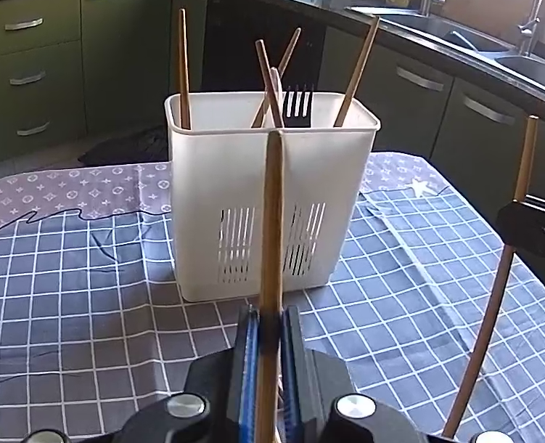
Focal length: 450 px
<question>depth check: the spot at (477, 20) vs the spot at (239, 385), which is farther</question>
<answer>the spot at (477, 20)</answer>
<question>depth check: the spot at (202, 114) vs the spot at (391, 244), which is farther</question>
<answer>the spot at (391, 244)</answer>
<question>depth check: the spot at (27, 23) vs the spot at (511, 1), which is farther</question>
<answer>the spot at (27, 23)</answer>
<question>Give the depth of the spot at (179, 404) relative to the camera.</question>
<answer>about 7.9 cm</answer>
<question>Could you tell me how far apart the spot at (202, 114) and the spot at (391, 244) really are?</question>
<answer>about 23.8 cm</answer>
